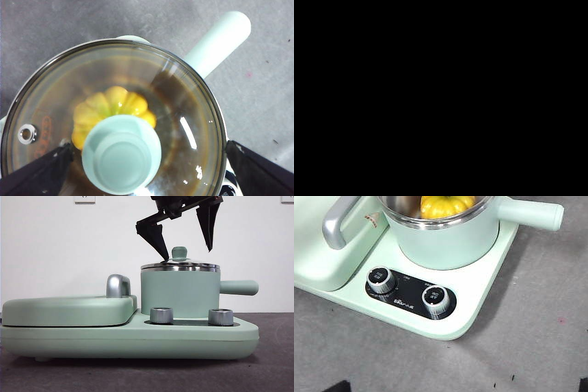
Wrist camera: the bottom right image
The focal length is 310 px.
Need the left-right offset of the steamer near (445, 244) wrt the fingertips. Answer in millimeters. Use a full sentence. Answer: The side-to-side move that centers the gripper on the steamer near (445, 244) is 24 millimeters to the left.
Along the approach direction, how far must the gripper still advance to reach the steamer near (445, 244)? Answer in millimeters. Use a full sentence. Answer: The forward distance from the fingertips along the gripper's axis to the steamer near (445, 244) is 287 millimeters.
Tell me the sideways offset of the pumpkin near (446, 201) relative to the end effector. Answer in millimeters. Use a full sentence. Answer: Taken left-right from the claw, the pumpkin near (446, 201) is located 24 millimeters to the left.
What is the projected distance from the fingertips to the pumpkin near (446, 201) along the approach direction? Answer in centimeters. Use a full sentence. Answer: The gripper's remaining advance to be level with the pumpkin near (446, 201) is 34.4 centimeters.
